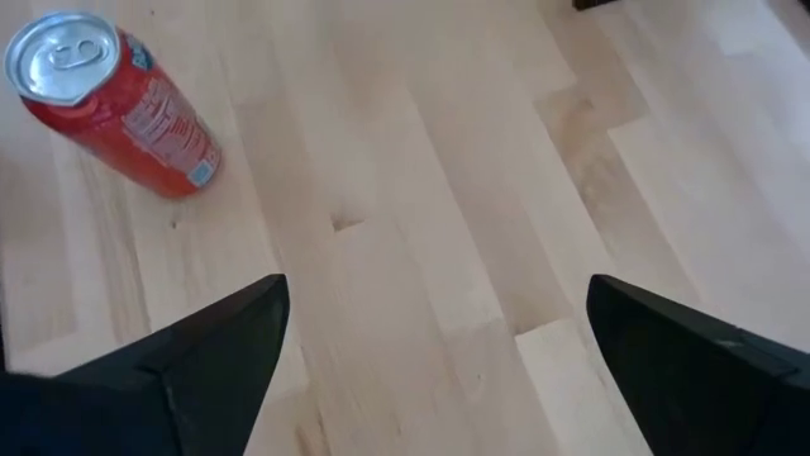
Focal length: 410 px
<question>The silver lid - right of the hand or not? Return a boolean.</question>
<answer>False</answer>
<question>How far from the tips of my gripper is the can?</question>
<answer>Right now, the can is 207 millimetres from the gripper tips.</answer>
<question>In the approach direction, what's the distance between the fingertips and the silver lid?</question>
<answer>The along-axis distance from the fingertips to the silver lid works out to 127 millimetres.</answer>
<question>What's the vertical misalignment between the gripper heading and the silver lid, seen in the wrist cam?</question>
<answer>Aligning the fingers with the silver lid, as seen in the wrist camera, takes a vertical move of 67 millimetres up.</answer>
